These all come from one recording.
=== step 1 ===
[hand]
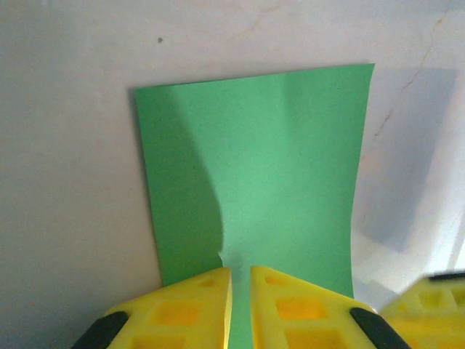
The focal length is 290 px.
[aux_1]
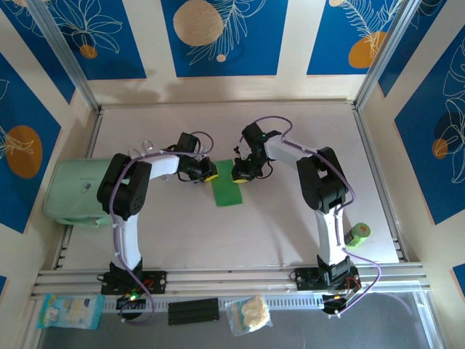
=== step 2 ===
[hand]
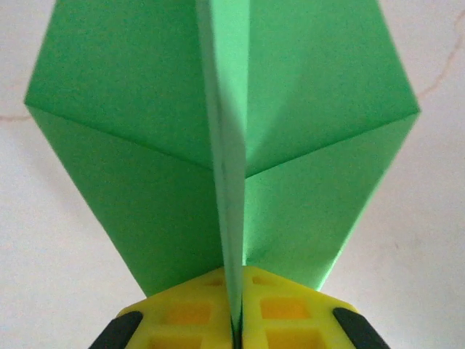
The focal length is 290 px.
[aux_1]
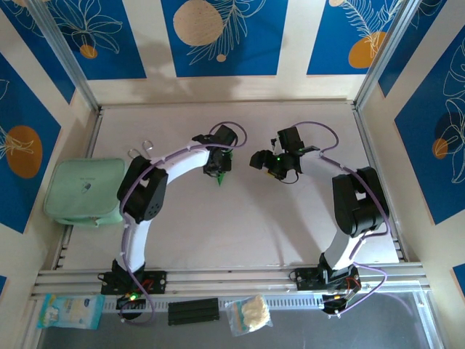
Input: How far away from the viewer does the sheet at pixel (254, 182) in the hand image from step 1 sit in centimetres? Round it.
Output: 9
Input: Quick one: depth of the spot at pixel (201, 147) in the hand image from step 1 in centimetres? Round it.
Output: 7
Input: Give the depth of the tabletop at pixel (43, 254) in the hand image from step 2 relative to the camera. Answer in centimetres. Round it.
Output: 12
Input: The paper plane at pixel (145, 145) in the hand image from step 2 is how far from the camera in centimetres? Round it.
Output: 9
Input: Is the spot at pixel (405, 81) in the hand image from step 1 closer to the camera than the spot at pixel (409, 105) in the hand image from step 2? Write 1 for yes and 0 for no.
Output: 0
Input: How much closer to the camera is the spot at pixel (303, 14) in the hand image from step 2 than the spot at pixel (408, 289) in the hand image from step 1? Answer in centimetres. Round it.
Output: 4
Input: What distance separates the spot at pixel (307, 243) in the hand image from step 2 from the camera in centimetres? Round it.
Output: 10
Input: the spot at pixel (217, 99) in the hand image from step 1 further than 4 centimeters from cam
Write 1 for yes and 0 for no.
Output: 1
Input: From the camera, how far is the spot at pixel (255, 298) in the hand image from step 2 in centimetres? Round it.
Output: 7
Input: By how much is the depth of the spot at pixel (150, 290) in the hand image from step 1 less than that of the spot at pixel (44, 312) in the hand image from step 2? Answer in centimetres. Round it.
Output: 5
